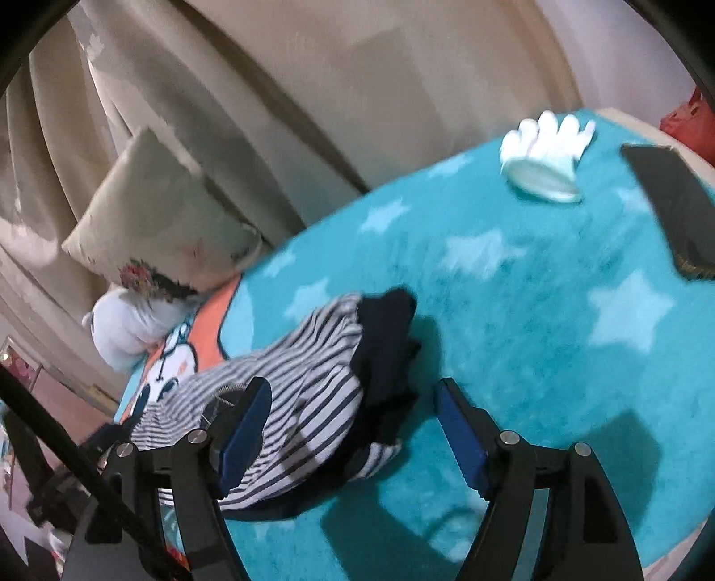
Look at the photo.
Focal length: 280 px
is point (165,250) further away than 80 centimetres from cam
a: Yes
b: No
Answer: b: No
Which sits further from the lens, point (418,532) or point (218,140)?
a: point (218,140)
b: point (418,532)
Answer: a: point (218,140)
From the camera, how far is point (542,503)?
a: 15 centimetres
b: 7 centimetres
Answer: b: 7 centimetres
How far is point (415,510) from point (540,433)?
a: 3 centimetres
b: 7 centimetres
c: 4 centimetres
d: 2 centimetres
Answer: b: 7 centimetres
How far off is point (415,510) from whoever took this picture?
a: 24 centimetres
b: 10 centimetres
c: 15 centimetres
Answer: b: 10 centimetres
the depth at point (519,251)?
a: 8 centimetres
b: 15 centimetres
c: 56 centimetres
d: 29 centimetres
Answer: b: 15 centimetres
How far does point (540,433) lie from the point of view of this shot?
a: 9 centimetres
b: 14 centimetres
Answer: a: 9 centimetres
